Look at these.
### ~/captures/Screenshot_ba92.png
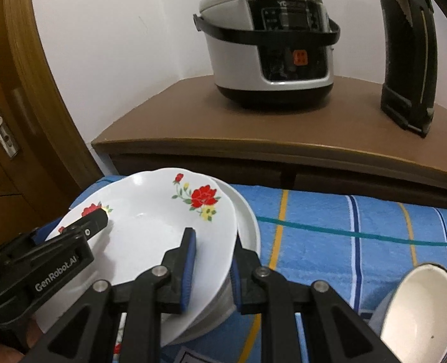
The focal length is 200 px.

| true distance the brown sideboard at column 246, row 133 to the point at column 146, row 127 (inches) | 7.4 |
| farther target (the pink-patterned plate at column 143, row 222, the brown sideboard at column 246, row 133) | brown sideboard |
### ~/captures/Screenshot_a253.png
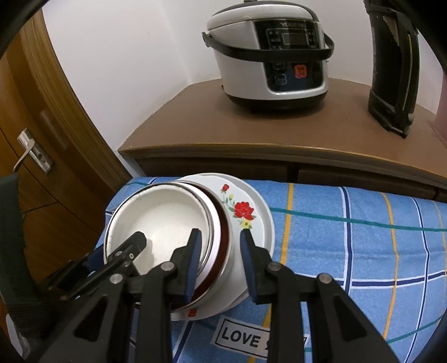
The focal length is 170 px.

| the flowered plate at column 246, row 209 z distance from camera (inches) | 7.1 |
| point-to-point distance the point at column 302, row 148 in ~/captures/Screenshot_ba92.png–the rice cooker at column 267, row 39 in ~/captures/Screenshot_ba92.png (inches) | 5.5 |
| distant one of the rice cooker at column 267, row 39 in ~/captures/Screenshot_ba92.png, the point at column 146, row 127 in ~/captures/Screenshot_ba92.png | point at column 146, row 127 in ~/captures/Screenshot_ba92.png |
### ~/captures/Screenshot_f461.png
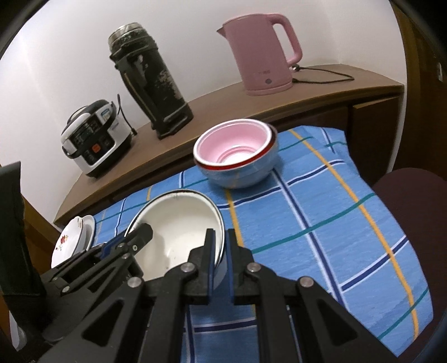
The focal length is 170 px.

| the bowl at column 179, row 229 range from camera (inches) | 6.7 |
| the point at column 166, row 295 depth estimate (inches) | 2.3 |
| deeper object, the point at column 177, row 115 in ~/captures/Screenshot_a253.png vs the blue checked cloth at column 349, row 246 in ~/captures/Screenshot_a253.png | point at column 177, row 115 in ~/captures/Screenshot_a253.png |
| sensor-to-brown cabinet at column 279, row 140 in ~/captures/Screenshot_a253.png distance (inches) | 8.7 |
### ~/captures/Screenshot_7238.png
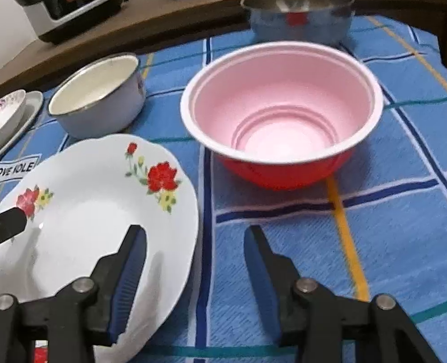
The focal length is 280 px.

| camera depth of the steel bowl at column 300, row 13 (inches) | 8.1 |
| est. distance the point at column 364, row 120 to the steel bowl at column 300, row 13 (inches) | 5.4 |
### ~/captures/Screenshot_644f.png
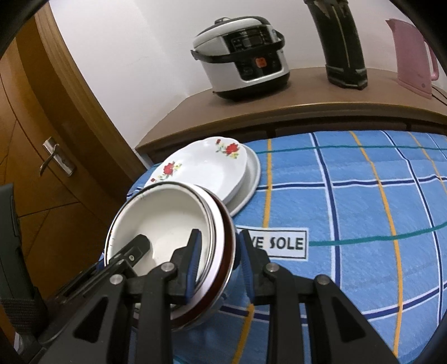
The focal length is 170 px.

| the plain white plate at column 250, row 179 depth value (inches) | 9.4 |
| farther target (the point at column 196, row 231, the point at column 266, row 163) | point at column 266, row 163 |
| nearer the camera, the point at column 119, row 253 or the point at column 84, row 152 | point at column 119, row 253 |
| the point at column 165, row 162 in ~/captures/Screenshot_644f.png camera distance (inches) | 12.2 |
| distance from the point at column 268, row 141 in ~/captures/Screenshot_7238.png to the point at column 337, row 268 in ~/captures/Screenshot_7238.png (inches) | 4.0 |
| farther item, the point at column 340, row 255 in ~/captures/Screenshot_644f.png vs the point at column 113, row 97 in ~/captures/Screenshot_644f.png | point at column 113, row 97 in ~/captures/Screenshot_644f.png |
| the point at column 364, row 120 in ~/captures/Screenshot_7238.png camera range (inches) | 5.2 |
